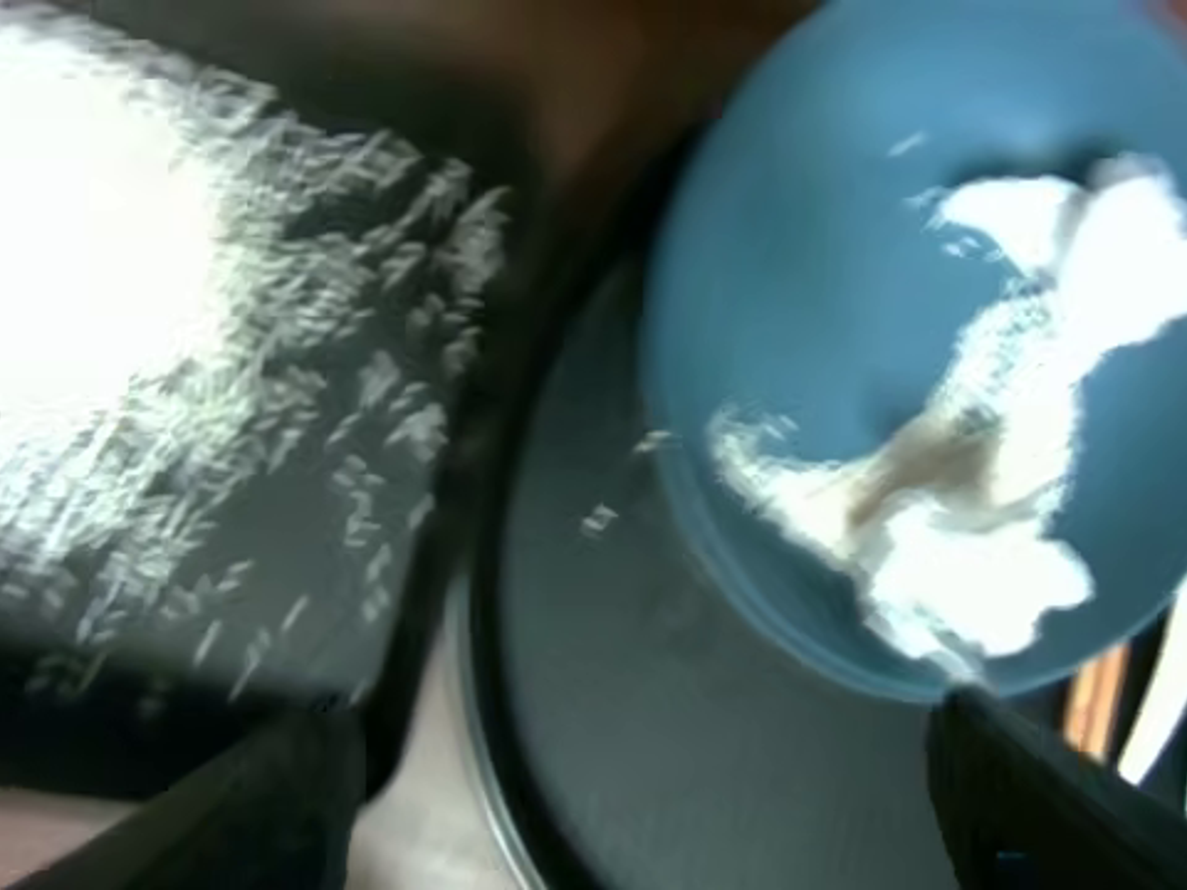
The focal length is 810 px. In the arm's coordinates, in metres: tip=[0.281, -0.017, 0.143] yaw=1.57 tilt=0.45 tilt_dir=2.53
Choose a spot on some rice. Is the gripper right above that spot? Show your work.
Rice: at (75, 322)
Spot straight below the gripper: (510, 517)
Error right in the image ~ -0.111 m
Error up in the image ~ 0.054 m
Image right, in the arm's axes = (cos(yaw), sin(yaw)) = (cos(1.57), sin(1.57)) = (0.001, 1.000)
Image up, in the arm's axes = (-sin(yaw), cos(yaw)) = (-1.000, 0.001)
Move = error right * image right + error up * image up = -0.111 * (0.001, 1.000) + 0.054 * (-1.000, 0.001) = (-0.054, -0.111) m
Target = tip + move = (0.281, -0.017) + (-0.054, -0.111) = (0.227, -0.128) m
Distance to move = sqrt((-0.054)**2 + (-0.111)**2) = 0.123 m
Lined up (within 0.02 m)? 0.123 >= 0.02, so no
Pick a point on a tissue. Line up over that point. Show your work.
Tissue: at (1015, 394)
Spot straight below the gripper: (510, 517)
Error right in the image ~ 0.169 m
Error up in the image ~ 0.036 m
Image right, in the arm's axes = (cos(yaw), sin(yaw)) = (cos(1.57), sin(1.57)) = (0.001, 1.000)
Image up, in the arm's axes = (-sin(yaw), cos(yaw)) = (-1.000, 0.001)
Move = error right * image right + error up * image up = 0.169 * (0.001, 1.000) + 0.036 * (-1.000, 0.001) = (-0.036, 0.169) m
Target = tip + move = (0.281, -0.017) + (-0.036, 0.169) = (0.245, 0.152) m
Distance to move = sqrt((-0.036)**2 + 0.169**2) = 0.173 m
Lined up before the move (within 0.02 m)? 0.173 >= 0.02, so no
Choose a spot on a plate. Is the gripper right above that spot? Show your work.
Plate: at (844, 223)
Spot straight below the gripper: (510, 517)
Error right in the image ~ 0.104 m
Error up in the image ~ 0.090 m
Image right, in the arm's axes = (cos(yaw), sin(yaw)) = (cos(1.57), sin(1.57)) = (0.001, 1.000)
Image up, in the arm's axes = (-sin(yaw), cos(yaw)) = (-1.000, 0.001)
Move = error right * image right + error up * image up = 0.104 * (0.001, 1.000) + 0.090 * (-1.000, 0.001) = (-0.090, 0.104) m
Target = tip + move = (0.281, -0.017) + (-0.090, 0.104) = (0.191, 0.087) m
Distance to move = sqrt((-0.090)**2 + 0.104**2) = 0.138 m
Lined up (within 0.02 m)? 0.138 >= 0.02, so no
